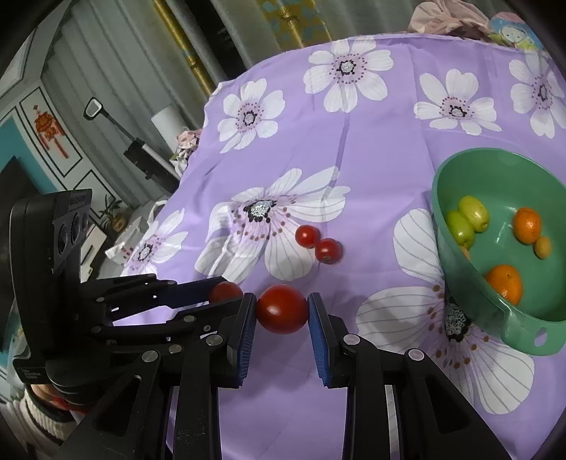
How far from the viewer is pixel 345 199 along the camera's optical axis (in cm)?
25.1

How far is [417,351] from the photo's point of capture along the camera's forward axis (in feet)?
0.21

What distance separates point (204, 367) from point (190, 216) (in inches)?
16.41

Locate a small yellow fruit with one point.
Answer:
(542, 247)

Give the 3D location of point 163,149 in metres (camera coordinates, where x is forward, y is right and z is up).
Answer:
(1.322, -0.864, 0.680)

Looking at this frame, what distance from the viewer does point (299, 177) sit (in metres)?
0.37

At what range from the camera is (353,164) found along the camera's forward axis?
33.1 centimetres

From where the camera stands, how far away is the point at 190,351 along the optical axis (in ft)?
0.23

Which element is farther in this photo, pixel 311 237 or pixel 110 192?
pixel 110 192

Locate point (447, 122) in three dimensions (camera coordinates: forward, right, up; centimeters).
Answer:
(31.5, 35.7, 26.0)

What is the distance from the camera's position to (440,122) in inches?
12.70

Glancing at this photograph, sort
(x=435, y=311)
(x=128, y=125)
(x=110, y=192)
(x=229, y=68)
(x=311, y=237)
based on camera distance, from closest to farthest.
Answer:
(x=435, y=311) < (x=311, y=237) < (x=229, y=68) < (x=128, y=125) < (x=110, y=192)

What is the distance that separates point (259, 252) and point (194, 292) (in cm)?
13.9

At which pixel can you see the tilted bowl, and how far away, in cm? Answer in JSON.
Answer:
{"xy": [439, 183], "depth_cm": 15.4}

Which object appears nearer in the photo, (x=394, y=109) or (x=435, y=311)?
(x=435, y=311)

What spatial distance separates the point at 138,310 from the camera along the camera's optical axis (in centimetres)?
13.8

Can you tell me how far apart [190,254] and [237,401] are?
10.11 inches

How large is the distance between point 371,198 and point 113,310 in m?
0.28

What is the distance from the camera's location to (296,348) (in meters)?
0.19
